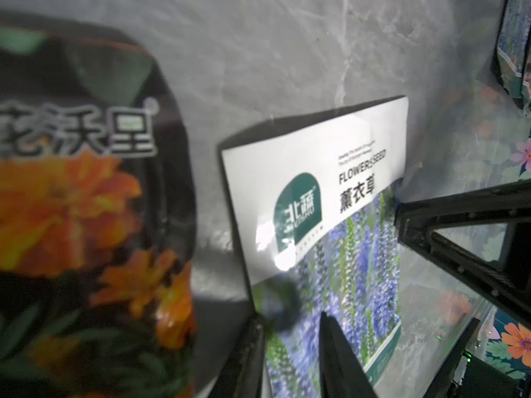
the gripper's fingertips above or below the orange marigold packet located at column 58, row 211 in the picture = below
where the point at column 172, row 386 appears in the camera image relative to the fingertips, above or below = below
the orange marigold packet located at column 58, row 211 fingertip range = 79 millimeters
